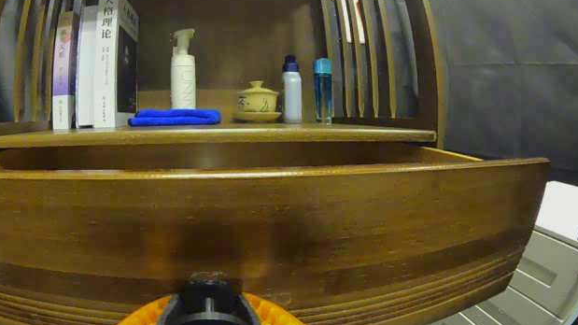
Give me the depth of pixel (x=409, y=236). Report lengths in inches. Number only. -> 6.6
What's the depth to pixel (x=104, y=226)? Report lengths in inches. Number only. -> 4.8
Depth of pixel (x=441, y=97) from the viewer? Report lengths in inches. Number only. -> 13.5
Is pixel (x=138, y=275) more remote from the camera than pixel (x=176, y=104)? (yes/no) -> No.
Has pixel (x=211, y=207) got more than 2 in of space between it and the camera? (yes/no) -> Yes.
Compute the norm of the vector from pixel (x=409, y=236) to pixel (x=441, y=97). Report lengths in inches. Number only. -> 10.0
Give an estimate of the distance between pixel (x=138, y=275) and pixel (x=104, y=226). Report lengths in inches. Number only. -> 1.4
